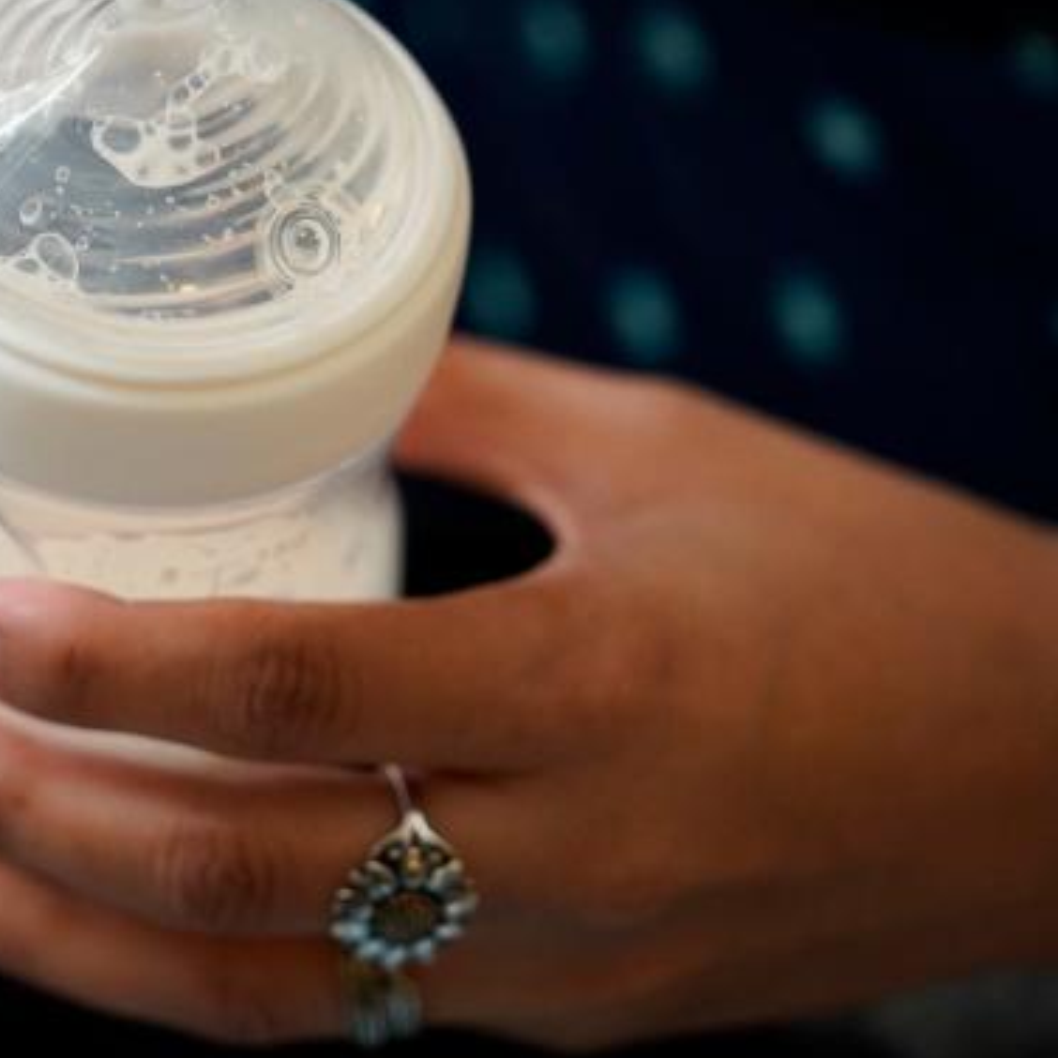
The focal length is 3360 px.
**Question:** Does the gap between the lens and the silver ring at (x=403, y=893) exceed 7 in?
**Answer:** yes

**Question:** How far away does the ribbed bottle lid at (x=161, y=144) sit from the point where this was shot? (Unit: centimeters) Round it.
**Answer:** 35 cm

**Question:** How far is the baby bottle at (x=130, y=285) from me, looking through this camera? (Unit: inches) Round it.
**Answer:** 13 in

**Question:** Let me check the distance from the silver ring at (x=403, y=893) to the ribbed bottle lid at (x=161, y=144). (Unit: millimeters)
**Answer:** 93 mm

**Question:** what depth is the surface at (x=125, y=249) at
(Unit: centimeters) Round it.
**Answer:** 34 cm

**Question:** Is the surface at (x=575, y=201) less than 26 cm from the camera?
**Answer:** no

